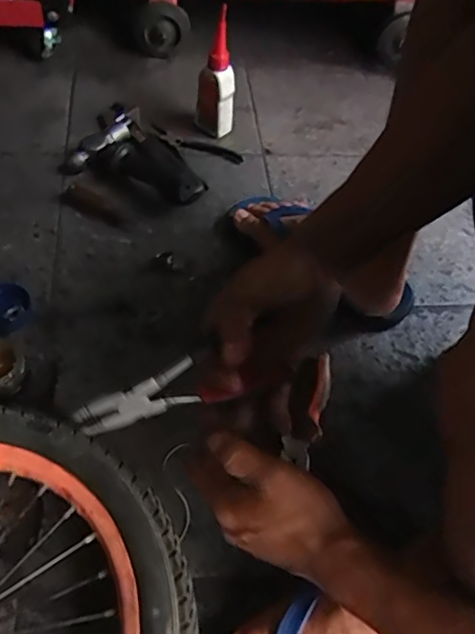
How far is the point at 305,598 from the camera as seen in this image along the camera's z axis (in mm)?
460

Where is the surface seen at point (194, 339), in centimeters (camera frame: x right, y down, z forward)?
(-5.0, 2.6, 64.7)

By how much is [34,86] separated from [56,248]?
1.192ft

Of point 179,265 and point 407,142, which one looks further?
point 179,265

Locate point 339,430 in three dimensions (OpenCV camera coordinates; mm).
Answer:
(111, 124, 618)

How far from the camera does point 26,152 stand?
0.827 m

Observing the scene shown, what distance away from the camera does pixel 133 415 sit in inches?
16.63

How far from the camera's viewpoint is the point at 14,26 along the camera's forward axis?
0.879m

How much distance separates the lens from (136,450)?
0.571 meters

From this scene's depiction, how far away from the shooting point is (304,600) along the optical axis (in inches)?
18.09

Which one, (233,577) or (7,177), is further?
(7,177)

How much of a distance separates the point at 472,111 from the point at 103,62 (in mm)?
742

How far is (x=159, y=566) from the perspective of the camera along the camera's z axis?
0.446 meters

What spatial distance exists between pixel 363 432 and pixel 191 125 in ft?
1.757

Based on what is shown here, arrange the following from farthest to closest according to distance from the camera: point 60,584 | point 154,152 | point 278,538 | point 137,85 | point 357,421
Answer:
point 137,85
point 154,152
point 357,421
point 60,584
point 278,538

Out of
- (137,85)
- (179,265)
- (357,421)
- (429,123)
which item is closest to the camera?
(429,123)

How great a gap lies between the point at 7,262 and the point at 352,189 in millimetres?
454

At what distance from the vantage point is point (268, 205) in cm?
75.0

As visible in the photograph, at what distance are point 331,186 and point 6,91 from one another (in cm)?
53.8

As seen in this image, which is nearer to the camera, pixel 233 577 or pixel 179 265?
pixel 233 577

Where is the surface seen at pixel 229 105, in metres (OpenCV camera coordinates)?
(-0.012, -0.315, 0.834)

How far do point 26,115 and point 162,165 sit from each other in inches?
10.39

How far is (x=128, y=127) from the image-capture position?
836mm
